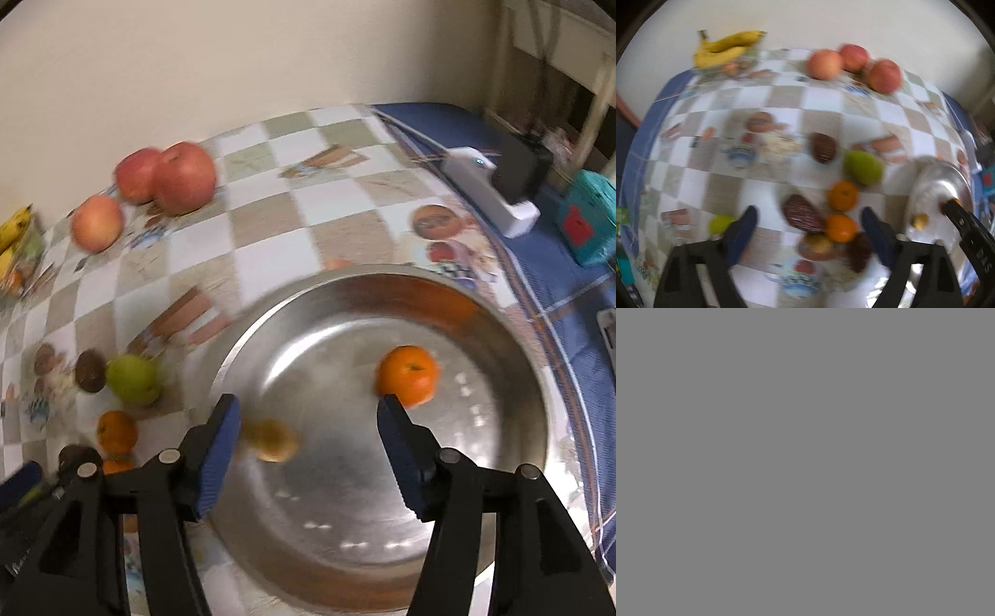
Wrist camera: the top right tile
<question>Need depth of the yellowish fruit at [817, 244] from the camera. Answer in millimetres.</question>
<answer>~151 millimeters</answer>
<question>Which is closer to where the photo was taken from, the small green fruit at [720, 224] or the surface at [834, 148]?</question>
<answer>The small green fruit at [720, 224]</answer>
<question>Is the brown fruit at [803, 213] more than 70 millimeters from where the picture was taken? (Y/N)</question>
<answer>Y</answer>
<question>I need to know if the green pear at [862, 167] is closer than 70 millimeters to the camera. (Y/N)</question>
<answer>N</answer>
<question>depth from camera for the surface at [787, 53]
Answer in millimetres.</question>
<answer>~307 millimeters</answer>
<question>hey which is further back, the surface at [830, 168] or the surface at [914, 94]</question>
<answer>The surface at [914, 94]</answer>
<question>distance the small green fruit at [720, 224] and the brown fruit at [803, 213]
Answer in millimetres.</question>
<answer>~99 millimeters</answer>
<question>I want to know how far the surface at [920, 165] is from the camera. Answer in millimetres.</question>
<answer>~198 millimeters</answer>
